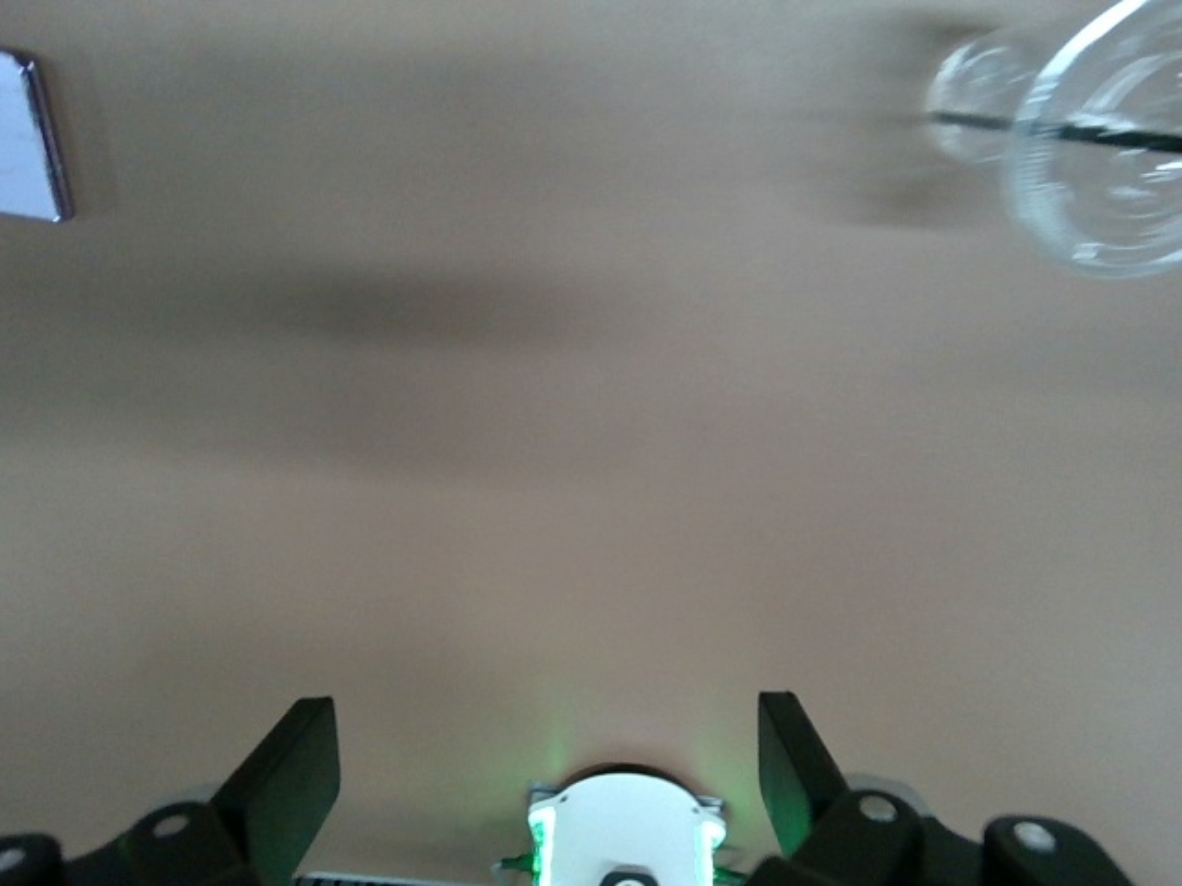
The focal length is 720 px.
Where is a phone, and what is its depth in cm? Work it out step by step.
Position in the image: (32, 159)
Edges: (36, 61), (36, 218)
Apparent span = 218 - 61 = 157 px
Physical span ≈ 8.5 cm
Distance = focal length · physical span / apparent span = 720 · 8.5 / 157 = 39.0 cm
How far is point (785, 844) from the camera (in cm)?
12.5
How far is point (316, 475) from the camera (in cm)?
51.4
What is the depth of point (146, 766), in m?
0.717
